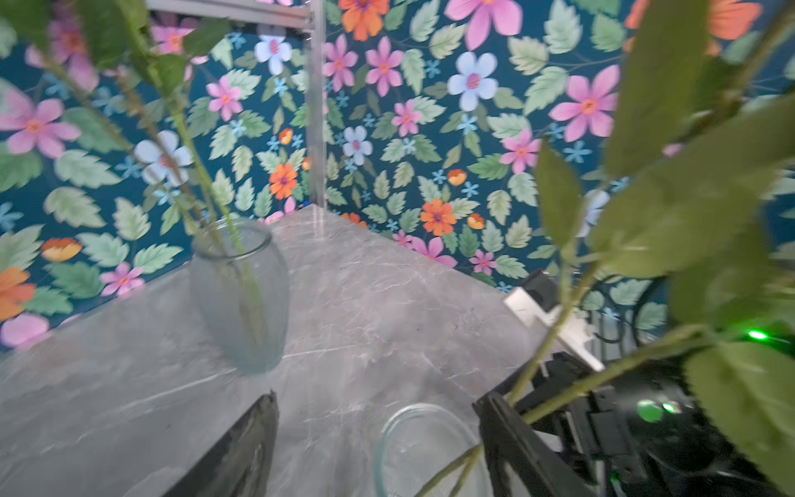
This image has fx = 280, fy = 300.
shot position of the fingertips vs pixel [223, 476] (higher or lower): higher
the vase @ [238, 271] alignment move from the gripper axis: left: 14.3 centimetres / down: 5.7 centimetres
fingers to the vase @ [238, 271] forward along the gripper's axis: 18.7 centimetres
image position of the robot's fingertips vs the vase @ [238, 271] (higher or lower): lower
